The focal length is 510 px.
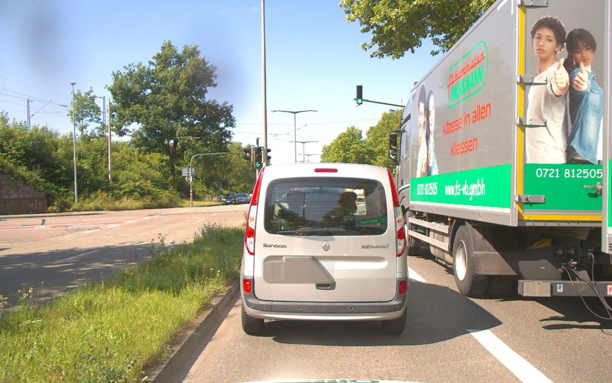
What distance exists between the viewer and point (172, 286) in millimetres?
6619

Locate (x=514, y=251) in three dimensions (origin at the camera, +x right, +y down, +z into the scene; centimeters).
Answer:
(277, 81, 701)

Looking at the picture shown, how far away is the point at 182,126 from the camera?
7024 cm

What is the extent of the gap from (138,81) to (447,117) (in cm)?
6722

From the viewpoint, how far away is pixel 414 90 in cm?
1128

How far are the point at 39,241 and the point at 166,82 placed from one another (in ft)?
177

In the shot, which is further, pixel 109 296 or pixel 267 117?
pixel 267 117

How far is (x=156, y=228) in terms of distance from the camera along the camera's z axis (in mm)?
23196

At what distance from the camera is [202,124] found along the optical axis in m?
73.4

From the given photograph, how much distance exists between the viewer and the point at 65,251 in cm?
1479

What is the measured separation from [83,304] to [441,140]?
617 cm

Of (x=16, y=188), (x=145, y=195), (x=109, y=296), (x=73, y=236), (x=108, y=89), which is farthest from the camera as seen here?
(x=108, y=89)

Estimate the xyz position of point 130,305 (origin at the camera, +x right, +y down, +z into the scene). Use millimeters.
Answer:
(-1918, 1190, 5475)

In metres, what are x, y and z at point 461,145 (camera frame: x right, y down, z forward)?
(2.32, -0.64, 7.93)

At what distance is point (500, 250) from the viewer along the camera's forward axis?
6980mm

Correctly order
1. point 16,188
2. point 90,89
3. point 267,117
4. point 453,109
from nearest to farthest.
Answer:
point 453,109 < point 267,117 < point 16,188 < point 90,89

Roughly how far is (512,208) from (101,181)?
153 feet

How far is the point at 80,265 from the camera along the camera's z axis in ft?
37.6

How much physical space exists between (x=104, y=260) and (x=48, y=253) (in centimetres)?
321

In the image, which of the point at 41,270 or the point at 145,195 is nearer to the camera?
the point at 41,270

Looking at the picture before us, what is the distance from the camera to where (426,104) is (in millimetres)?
10257

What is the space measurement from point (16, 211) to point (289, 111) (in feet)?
98.3
